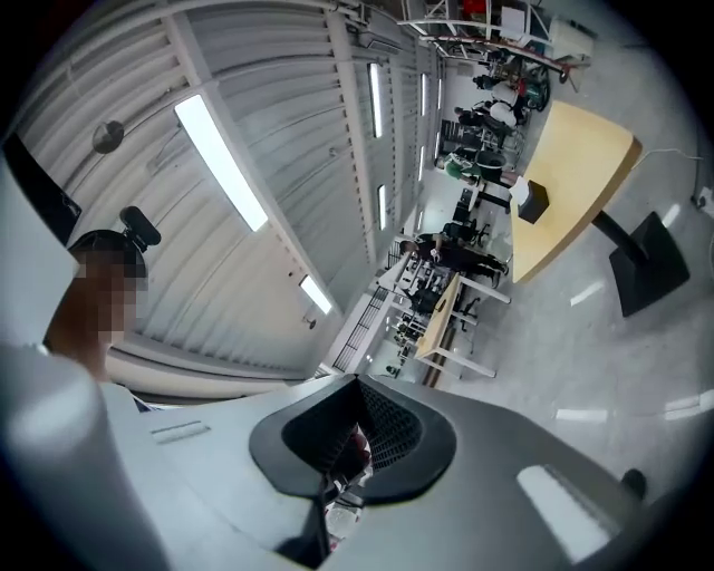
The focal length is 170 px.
In camera coordinates, pixel x=270, y=171 has a depth of 1.5 m.
The picture puts pixel x=317, y=200 at a depth of 2.3 m.
The depth of pixel x=428, y=202 is 5.3 m.
The Euclidean distance from pixel x=270, y=171 to pixel x=428, y=202 measures 5.4 m.
In camera coordinates, pixel x=328, y=175 has a depth of 2.3 m.
Depth-wise, of pixel x=275, y=310 and pixel x=369, y=168, the nearer is pixel x=275, y=310.
In this image, the depth of pixel x=286, y=250 is roughly 2.2 m.
